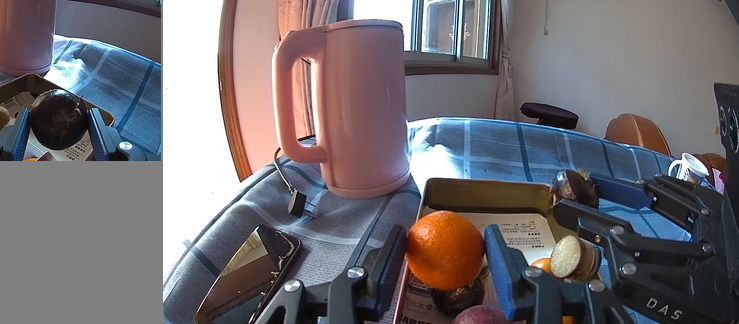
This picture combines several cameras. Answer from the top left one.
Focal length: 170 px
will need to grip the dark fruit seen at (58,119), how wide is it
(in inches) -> 1.6in
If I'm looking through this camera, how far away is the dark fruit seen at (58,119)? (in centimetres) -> 10.8cm
